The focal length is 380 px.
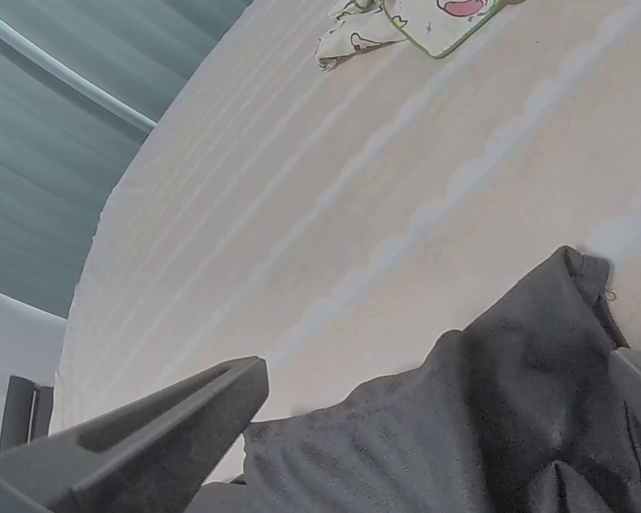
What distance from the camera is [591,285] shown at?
11.0 cm

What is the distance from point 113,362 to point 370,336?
0.52m

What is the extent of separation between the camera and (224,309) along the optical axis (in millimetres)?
329

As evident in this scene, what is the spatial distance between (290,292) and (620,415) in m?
0.20

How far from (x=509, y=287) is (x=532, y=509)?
83 millimetres

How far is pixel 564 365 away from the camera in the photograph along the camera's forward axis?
10.6 centimetres

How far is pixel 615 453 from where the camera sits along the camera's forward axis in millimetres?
87

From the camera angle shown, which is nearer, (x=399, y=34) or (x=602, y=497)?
(x=602, y=497)

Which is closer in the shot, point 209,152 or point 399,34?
point 399,34

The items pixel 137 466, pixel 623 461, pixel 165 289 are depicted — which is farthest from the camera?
pixel 165 289

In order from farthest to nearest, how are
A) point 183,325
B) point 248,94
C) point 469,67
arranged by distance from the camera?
point 248,94, point 183,325, point 469,67

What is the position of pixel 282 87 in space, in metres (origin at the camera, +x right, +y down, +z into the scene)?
(-0.053, -0.197, 0.427)

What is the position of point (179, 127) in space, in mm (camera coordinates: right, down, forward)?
(-346, -287, 865)

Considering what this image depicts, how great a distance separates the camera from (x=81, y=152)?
1588mm

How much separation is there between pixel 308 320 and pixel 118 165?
1770 mm

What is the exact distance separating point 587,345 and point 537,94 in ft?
0.41

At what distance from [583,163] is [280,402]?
21.3cm

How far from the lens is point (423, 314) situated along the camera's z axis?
6.80 inches

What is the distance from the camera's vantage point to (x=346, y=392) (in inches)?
7.70

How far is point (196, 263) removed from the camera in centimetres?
41.6

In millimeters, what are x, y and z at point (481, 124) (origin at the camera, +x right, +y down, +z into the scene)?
(84, -69, 178)

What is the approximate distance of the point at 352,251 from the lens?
225mm

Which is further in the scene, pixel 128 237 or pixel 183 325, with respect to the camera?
pixel 128 237
